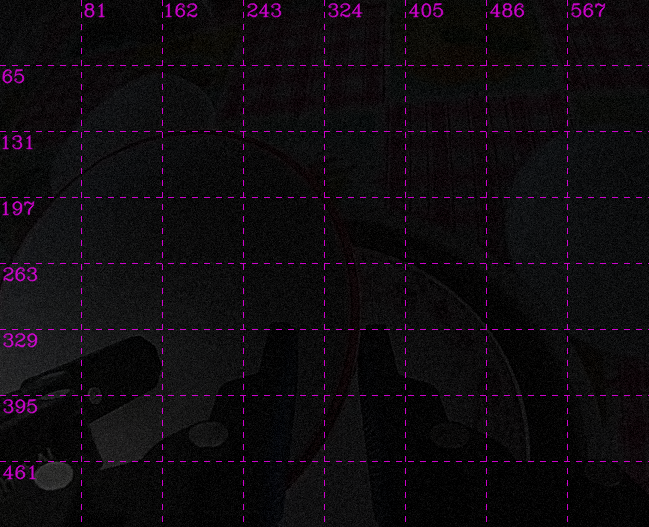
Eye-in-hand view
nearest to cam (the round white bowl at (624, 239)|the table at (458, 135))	round white bowl
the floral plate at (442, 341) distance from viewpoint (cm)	20
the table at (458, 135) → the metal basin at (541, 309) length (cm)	15
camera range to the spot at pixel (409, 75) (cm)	33
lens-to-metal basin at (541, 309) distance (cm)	18
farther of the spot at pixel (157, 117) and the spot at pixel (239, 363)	spot at pixel (157, 117)
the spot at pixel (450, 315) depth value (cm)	20
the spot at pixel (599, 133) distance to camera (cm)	22
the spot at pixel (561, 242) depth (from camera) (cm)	22
